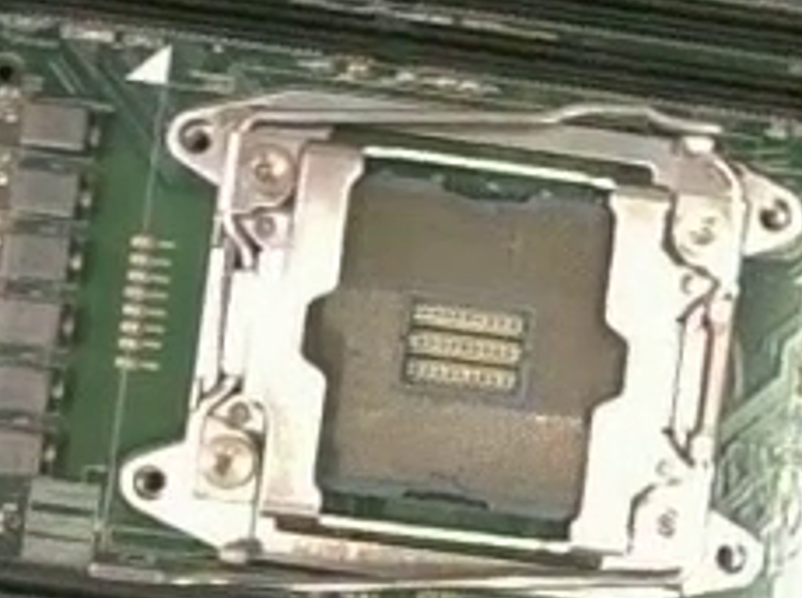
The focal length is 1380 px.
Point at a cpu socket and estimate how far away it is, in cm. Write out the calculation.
Pixel: (467, 326)
Opposite edges: (200, 337), (728, 362)
Size in pixels = sqrt((728 - 200)^2 + (362 - 337)^2) = 529 px
Actual size: about 8.4 cm
Distance = focal length * actual size / size in pixels = 1380 * 8.4 / 529 = 21.9 cm
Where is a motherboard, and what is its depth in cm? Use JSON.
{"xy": [278, 316], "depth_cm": 21.5}
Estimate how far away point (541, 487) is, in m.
0.220
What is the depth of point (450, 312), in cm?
22.1
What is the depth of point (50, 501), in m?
0.222
